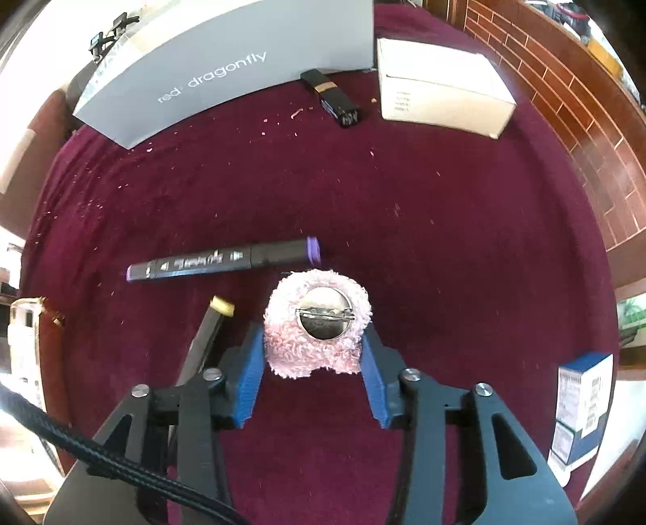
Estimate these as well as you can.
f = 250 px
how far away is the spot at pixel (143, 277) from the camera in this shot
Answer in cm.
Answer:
about 14.5 centimetres
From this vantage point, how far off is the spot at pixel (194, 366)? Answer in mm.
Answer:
about 126 millimetres
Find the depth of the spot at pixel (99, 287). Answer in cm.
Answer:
about 17.7 centimetres
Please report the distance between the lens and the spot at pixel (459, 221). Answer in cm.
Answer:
about 14.1 centimetres
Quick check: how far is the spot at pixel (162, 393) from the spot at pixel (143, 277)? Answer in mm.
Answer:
about 107 millimetres
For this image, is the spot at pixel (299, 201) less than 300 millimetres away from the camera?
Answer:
yes
